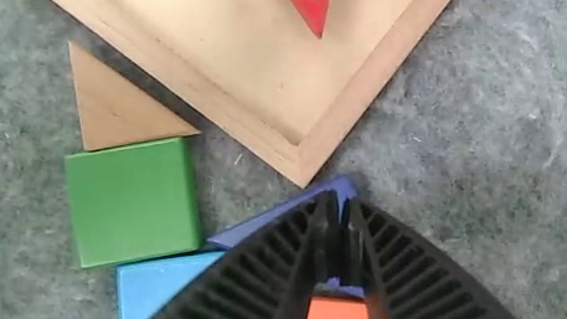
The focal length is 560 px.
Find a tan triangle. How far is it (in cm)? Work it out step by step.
Position in the image: (119, 116)
Endpoints: (89, 150), (134, 86)
Span in the image = sqrt((134 - 89)**2 + (150 - 86)**2) = 78 px
Actual span ~ 2.5 cm
Distance from the camera = focal length * actual span / span in the image = 560 * 2.5 / 78 = 17.9 cm
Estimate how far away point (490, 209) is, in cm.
19.8
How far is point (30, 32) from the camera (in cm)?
19.4
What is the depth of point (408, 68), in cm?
20.2
